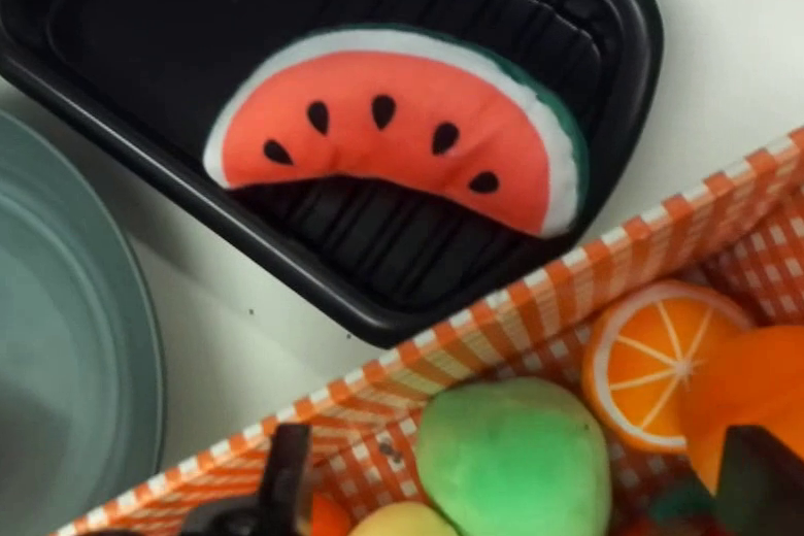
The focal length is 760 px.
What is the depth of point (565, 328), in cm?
25.5
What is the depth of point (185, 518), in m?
0.252
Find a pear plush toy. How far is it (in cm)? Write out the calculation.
Position in the image: (511, 441)
Edge pixels: (430, 495), (610, 495)
Size in the image = 610 - 430 = 180 px
Actual size ≈ 5.6 cm
Distance = focal length · actual size / size in the image = 760 · 5.6 / 180 = 23.6 cm
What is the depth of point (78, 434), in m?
0.320
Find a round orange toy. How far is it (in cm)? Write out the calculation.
Position in the image: (658, 331)
Edge pixels: (614, 432), (694, 285)
Size in the image = √((694 - 614)² + (432 - 285)²) = 167 px
Actual size ≈ 5.2 cm
Distance = focal length · actual size / size in the image = 760 · 5.2 / 167 = 23.7 cm
